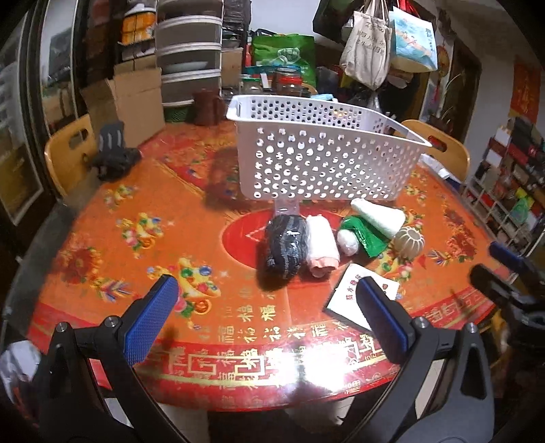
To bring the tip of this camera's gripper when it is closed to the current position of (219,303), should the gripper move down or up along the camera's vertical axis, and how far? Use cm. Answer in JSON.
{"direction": "down", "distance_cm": 4.8}

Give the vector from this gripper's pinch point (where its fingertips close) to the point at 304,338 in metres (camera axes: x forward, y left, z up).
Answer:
(0.030, -0.033, -0.074)

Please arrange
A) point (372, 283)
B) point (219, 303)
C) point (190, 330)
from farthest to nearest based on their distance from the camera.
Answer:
point (219, 303) > point (190, 330) > point (372, 283)

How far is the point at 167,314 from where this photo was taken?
0.304ft

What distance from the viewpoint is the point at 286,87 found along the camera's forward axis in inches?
25.19

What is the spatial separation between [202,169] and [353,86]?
3.697 ft

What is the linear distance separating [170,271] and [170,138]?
0.42 meters

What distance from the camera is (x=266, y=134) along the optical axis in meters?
0.22

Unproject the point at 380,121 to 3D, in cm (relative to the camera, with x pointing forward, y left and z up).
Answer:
(35.7, -23.5, 19.6)

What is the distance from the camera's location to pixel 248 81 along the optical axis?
530 mm

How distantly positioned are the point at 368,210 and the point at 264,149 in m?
0.15

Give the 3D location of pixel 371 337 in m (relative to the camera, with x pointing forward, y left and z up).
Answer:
(0.157, -0.100, -0.117)

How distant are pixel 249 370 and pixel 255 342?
0.03 meters

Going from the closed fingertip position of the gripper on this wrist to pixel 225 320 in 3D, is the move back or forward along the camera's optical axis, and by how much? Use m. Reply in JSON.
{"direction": "forward", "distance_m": 0.039}

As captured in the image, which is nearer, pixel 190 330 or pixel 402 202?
pixel 190 330

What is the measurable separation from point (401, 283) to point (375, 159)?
161 mm

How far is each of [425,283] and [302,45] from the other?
4.195 ft

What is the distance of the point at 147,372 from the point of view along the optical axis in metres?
0.12

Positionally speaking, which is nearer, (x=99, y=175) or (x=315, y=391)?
(x=315, y=391)

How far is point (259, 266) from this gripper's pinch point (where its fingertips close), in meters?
0.09

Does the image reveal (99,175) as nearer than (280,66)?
Yes

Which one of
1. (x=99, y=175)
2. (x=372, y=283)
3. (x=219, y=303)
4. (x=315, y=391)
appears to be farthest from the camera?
(x=99, y=175)

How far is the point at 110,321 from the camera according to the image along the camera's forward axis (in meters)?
0.06

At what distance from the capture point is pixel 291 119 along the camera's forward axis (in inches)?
15.48

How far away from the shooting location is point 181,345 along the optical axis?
0.478ft

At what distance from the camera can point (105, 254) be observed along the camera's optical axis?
205mm

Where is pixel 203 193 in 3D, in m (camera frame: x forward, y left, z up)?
(0.311, 0.098, 0.034)
